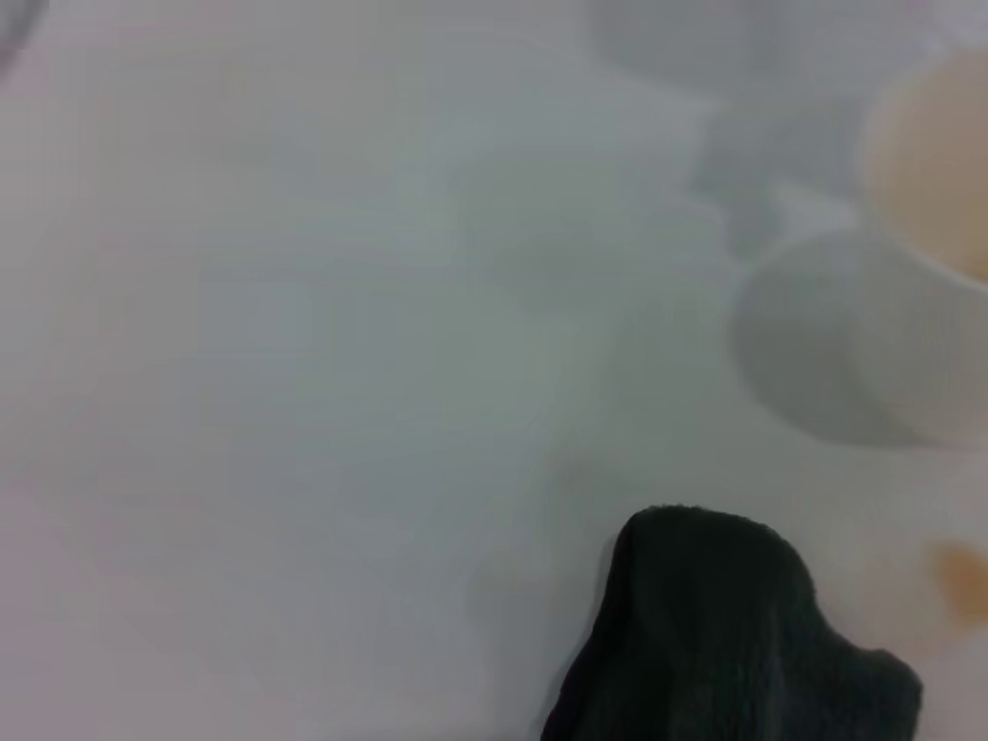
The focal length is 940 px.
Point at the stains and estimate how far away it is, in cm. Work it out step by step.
Pixel: (967, 581)
Endpoints: (960, 544), (960, 625)
Size in pixels = 625 - 544 = 81 px
Physical size ~ 2.0 cm
Distance from the camera = focal length * physical size / size in pixels = 940 * 2.0 / 81 = 23.2 cm
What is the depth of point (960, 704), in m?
0.218
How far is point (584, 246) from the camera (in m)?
0.297
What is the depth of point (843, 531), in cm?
24.1
